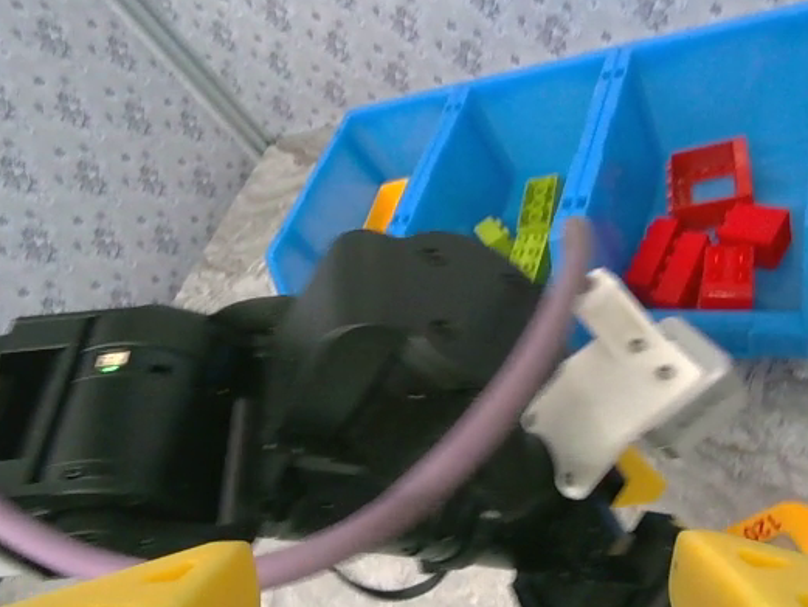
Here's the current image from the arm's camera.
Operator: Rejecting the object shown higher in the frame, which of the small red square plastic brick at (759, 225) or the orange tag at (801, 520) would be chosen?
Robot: the orange tag
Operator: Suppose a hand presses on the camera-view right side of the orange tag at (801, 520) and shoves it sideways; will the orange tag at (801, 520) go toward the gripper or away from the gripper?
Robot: toward the gripper
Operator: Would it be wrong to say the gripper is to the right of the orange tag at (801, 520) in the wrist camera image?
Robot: yes
